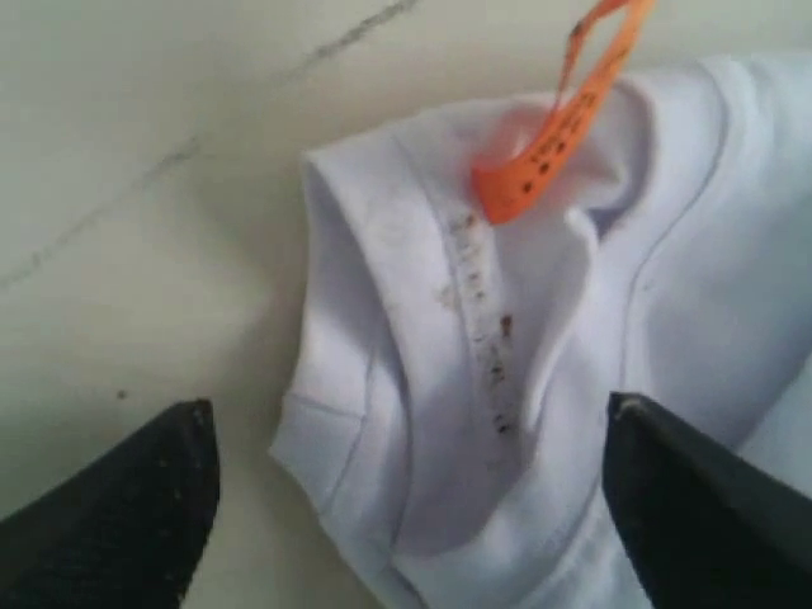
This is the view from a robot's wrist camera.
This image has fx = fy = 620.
Question: How much left-right adjustment before the fingers are lined up with the T-shirt at [419, 420]? Give it in metres.
Answer: Probably 0.002 m right.

Question: What is the projected distance from the fingertips to the T-shirt at [419, 420] along the approach direction? Give it in metres.
Answer: Around 0.014 m to go.

